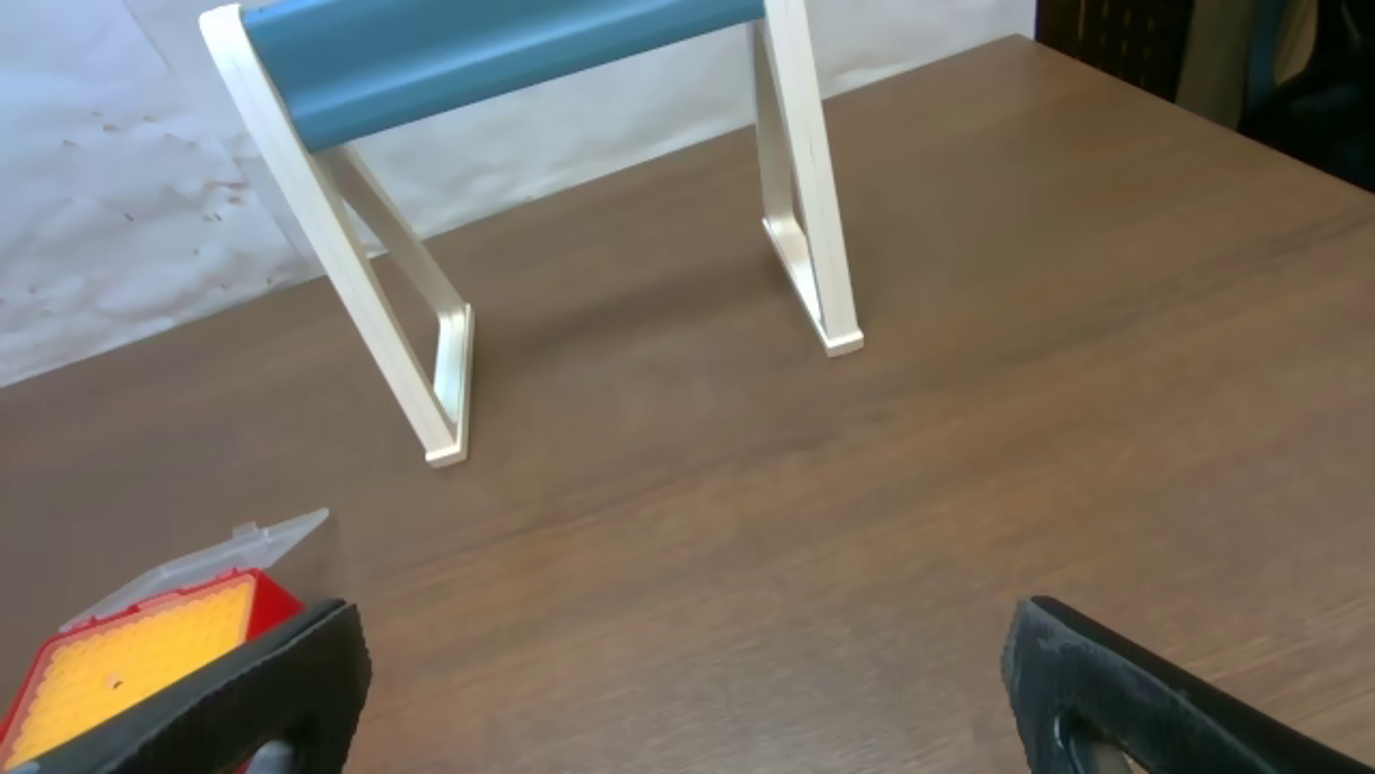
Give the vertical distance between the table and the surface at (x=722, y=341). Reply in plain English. Its height is 0.0 centimetres.
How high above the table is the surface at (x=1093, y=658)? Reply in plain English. It's 25.8 centimetres up.
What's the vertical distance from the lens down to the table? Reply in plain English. The camera is at 34.4 centimetres.
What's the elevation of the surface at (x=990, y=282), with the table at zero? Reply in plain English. Its height is 0.0 centimetres.
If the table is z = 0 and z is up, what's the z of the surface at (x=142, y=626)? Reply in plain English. Its height is 5.6 centimetres.
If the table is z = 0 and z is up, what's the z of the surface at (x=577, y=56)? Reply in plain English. Its height is 21.2 centimetres.
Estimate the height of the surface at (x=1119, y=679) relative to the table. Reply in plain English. Its height is 26.1 centimetres.
